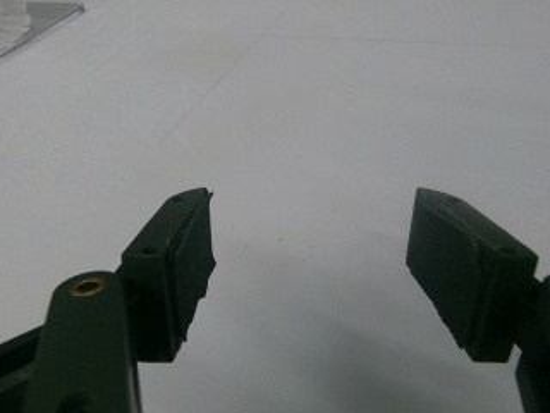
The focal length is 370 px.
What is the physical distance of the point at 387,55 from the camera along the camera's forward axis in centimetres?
24.0

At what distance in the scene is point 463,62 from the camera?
0.723 ft

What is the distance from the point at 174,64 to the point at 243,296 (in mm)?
211

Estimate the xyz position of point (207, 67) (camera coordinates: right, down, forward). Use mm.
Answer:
(-49, -101, 272)

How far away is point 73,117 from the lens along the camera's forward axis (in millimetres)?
258

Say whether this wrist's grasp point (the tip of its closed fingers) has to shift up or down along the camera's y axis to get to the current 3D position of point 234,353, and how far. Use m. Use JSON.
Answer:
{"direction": "down", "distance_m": 0.044}

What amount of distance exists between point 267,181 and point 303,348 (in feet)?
0.273

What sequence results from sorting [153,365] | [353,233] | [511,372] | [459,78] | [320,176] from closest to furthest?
1. [511,372]
2. [153,365]
3. [353,233]
4. [320,176]
5. [459,78]

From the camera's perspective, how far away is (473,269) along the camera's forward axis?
0.240ft

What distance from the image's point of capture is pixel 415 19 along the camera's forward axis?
267 mm

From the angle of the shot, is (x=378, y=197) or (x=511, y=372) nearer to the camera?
(x=511, y=372)

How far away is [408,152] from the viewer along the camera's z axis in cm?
17.9

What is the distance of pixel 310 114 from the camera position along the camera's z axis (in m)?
0.213

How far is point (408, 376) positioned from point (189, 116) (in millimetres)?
186

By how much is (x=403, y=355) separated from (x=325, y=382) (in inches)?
1.04

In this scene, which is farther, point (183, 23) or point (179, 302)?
point (183, 23)

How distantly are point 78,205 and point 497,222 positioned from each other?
0.647 feet

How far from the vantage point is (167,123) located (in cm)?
23.3

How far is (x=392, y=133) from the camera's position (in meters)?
0.189

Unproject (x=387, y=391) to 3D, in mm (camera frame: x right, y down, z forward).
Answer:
(34, 56, 113)

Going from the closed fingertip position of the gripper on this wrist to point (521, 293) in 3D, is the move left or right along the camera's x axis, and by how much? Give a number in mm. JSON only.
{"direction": "right", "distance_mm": 35}

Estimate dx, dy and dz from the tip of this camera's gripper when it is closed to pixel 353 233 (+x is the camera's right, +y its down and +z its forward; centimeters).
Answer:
(2.1, 0.4, 4.1)

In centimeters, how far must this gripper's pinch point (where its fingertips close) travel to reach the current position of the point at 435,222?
3.7

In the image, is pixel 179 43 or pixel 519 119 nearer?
pixel 519 119

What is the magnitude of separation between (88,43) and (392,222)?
33.3 centimetres

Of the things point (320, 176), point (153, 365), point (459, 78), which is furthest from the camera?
point (459, 78)

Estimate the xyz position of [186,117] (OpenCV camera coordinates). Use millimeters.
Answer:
(-55, -55, 233)
